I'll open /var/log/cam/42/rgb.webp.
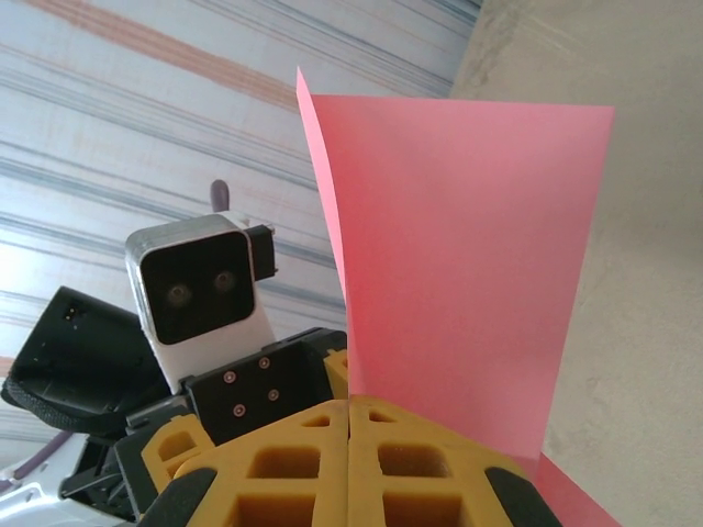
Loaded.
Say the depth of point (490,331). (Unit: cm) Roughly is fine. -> Looking through the camera, point (490,331) is about 11 centimeters away.
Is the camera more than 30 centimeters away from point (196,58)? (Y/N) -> Y
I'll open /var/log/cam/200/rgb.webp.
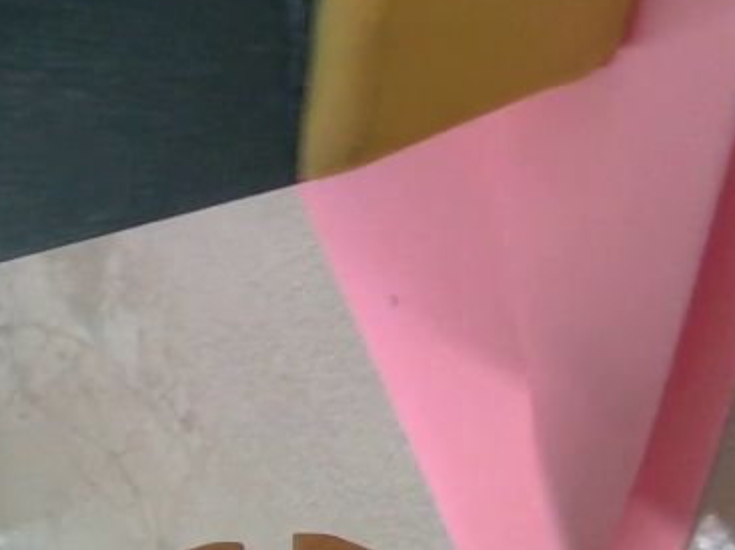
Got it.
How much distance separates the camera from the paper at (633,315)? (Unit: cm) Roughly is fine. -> The distance between the lens and the paper at (633,315) is 10 centimeters.
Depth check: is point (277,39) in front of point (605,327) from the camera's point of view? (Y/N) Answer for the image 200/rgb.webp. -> Y
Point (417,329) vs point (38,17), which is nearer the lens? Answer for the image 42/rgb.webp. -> In the depth comparison of point (417,329) and point (38,17), the closer one is point (417,329).
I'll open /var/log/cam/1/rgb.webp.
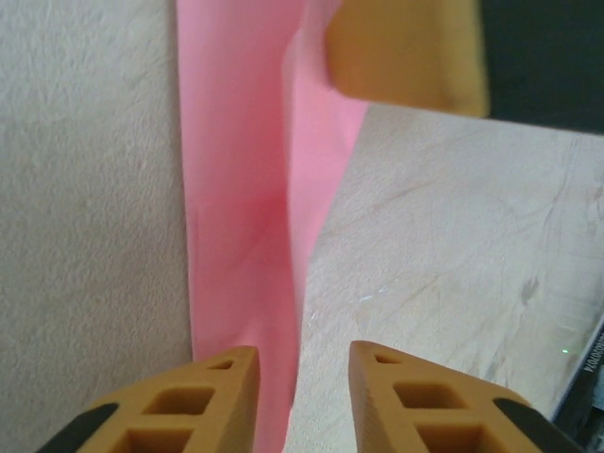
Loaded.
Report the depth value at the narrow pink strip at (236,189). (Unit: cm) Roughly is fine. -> The distance from the camera to the narrow pink strip at (236,189) is 10 centimeters.
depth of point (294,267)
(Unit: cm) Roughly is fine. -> From the lens, point (294,267) is about 12 centimeters away.
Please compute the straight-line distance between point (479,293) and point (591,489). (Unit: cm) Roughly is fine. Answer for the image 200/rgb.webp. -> The segment joining point (479,293) and point (591,489) has a length of 3 centimeters.
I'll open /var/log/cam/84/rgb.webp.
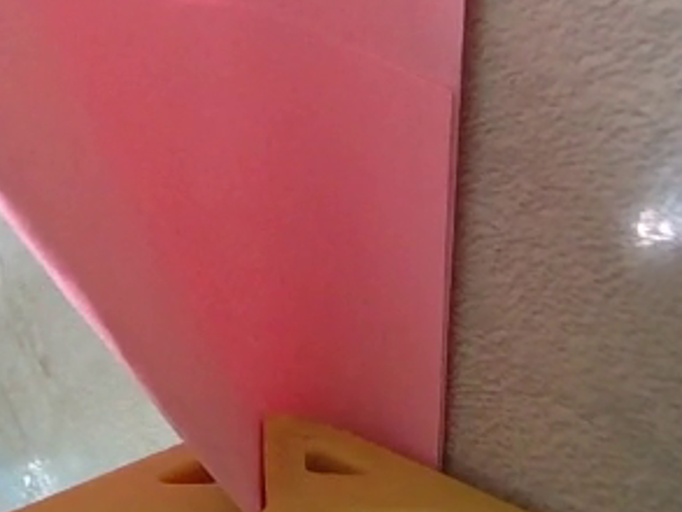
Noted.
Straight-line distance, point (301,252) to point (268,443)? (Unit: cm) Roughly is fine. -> Measured point to point, point (301,252) and point (268,443) are 2 centimeters apart.
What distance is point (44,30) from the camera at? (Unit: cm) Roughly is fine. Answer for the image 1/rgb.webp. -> The camera is separated from point (44,30) by 7 centimeters.
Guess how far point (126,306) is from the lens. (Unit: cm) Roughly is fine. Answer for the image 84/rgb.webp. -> The camera is separated from point (126,306) by 8 centimeters.
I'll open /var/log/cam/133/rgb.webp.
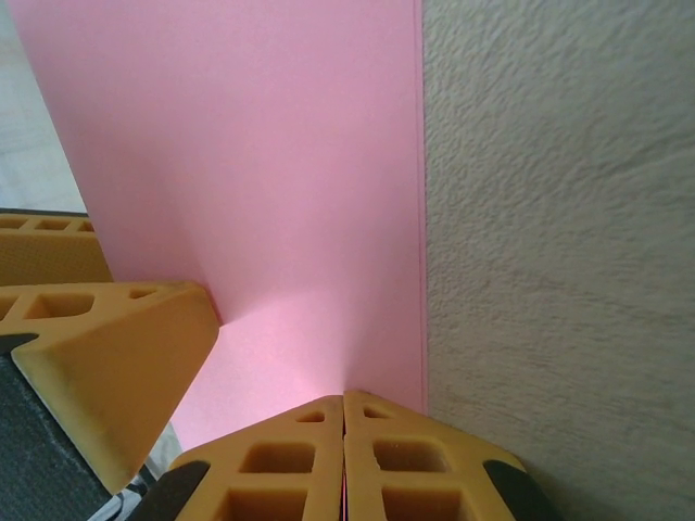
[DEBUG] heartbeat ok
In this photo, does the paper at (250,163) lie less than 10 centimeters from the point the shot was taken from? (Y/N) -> Y
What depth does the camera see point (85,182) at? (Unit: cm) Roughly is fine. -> Along the camera's viewing axis, point (85,182) is 10 centimeters out.
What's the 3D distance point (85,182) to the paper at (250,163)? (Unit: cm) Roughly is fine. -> The segment joining point (85,182) and the paper at (250,163) has a length of 6 centimeters.
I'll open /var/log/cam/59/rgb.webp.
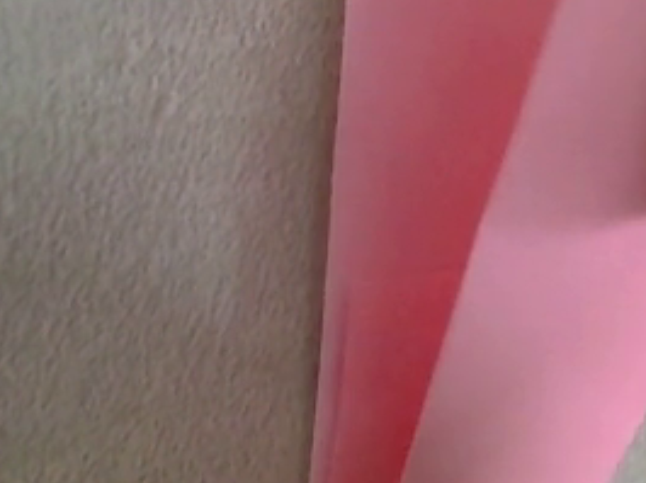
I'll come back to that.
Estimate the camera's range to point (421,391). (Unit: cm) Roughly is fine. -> The distance between the lens and point (421,391) is 9 centimeters.
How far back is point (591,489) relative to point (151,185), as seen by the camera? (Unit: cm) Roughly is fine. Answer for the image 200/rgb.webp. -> Point (591,489) sits deeper in the scene than point (151,185), by 4 centimeters.
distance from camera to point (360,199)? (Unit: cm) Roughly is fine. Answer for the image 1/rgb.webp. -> Looking through the camera, point (360,199) is about 13 centimeters away.
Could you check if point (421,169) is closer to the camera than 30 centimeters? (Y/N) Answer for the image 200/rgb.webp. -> Y
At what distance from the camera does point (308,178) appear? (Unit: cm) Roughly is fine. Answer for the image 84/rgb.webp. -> Looking through the camera, point (308,178) is about 8 centimeters away.
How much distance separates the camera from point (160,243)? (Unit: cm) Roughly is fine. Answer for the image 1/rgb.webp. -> Seen from the camera, point (160,243) lies at a depth of 9 centimeters.
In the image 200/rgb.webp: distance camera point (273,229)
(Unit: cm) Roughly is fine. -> Looking through the camera, point (273,229) is about 15 centimeters away.
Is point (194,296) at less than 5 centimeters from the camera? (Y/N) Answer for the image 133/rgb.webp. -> N
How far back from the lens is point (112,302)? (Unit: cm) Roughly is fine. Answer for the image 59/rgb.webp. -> The depth of point (112,302) is 8 centimeters.
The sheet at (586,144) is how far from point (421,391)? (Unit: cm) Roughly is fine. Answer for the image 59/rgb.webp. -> Going straight from point (421,391) to the sheet at (586,144) covers 3 centimeters.
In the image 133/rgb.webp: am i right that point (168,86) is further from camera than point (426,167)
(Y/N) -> Y
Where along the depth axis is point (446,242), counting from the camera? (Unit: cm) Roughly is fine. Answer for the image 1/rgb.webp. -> Point (446,242) has a depth from the camera of 16 centimeters.
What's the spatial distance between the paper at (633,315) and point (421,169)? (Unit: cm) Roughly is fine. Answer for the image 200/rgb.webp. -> Taking depth into account, the paper at (633,315) and point (421,169) are 4 centimeters apart.
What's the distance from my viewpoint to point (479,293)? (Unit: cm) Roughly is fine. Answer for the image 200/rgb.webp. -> Point (479,293) has a depth from the camera of 12 centimeters.
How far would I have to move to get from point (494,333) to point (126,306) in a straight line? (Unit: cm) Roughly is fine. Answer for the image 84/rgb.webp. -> The distance separating point (494,333) and point (126,306) is roughly 3 centimeters.
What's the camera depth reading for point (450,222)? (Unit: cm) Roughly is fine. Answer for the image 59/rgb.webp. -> In camera coordinates, point (450,222) has a depth of 9 centimeters.
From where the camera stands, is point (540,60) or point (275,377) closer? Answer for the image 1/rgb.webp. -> Between point (275,377) and point (540,60), the nearer to the camera turns out to be point (540,60).
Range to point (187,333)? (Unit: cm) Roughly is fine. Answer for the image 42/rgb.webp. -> Relative to the camera, point (187,333) sits at a depth of 17 centimeters.
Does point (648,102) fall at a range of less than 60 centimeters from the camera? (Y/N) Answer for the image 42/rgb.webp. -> Y
